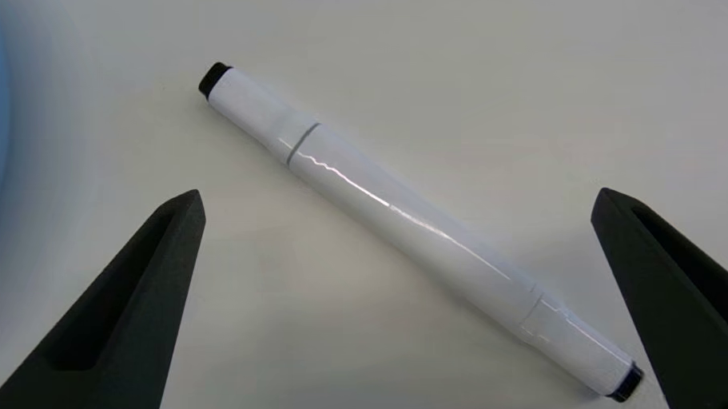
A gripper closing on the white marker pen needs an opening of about 16 millimeters.
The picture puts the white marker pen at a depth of 148 millimeters.
